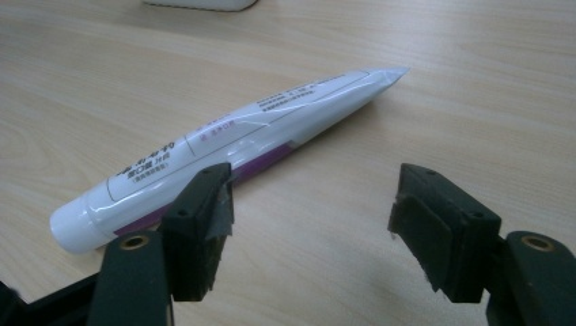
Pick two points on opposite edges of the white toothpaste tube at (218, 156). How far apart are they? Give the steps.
Real size ≈ 19.6 cm
Edge pixels: (53, 236), (401, 68)
Apparent size = √((401 − 53)² + (236 − 68)²) = 386 px
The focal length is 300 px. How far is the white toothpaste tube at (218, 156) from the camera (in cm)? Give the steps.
Distance from the camera = focal length × real size / apparent size = 300 × 19.6 / 386 = 15.2 cm
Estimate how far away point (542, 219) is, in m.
0.13
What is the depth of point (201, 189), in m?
0.08
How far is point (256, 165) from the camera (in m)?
0.16
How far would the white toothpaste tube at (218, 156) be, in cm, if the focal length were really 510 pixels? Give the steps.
Distance from the camera = focal length × real size / apparent size = 510 × 19.6 / 386 = 25.9 cm
